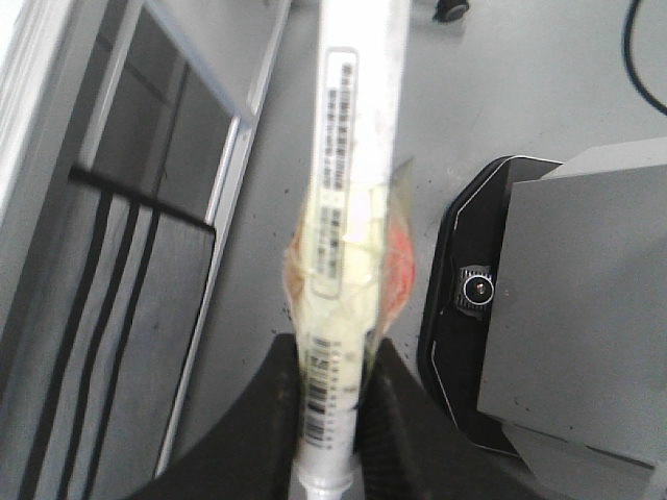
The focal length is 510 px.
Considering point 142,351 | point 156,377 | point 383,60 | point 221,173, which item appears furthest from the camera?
point 221,173

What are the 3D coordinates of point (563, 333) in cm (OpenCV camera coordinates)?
(28.4, 13.0, 64.2)

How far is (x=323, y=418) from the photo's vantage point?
0.326 ft

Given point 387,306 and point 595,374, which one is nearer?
point 387,306

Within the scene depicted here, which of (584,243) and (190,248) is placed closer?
(190,248)

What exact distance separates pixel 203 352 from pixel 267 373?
1000 mm

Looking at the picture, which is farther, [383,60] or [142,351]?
[142,351]

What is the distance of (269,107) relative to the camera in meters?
1.11

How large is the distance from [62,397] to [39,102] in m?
0.23

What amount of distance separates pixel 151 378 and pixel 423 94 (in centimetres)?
80.9

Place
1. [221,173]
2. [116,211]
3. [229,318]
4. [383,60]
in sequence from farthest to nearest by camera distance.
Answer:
1. [229,318]
2. [221,173]
3. [116,211]
4. [383,60]

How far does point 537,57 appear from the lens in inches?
42.54

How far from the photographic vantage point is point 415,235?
3.438ft

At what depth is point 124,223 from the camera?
402 mm

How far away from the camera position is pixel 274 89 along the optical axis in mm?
1112

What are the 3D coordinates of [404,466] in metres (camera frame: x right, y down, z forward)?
(0.009, 0.032, 0.069)

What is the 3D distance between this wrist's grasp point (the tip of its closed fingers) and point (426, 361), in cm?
88.6

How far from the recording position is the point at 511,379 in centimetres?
73.9

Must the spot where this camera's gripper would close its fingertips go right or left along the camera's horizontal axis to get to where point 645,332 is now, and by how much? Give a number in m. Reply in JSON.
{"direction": "right", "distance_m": 0.309}

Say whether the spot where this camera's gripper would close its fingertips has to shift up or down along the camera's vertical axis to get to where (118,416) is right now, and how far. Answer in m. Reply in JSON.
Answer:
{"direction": "down", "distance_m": 0.133}

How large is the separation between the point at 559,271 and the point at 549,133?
0.47 m

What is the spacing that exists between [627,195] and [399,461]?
0.61m

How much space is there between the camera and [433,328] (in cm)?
94.3

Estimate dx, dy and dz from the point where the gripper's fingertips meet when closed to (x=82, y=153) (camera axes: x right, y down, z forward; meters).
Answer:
(-0.170, -0.084, 0.235)

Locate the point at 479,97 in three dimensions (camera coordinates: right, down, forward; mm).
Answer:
(305, -275, 1079)

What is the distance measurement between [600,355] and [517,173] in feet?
1.41

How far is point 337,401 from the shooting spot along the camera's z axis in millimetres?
99
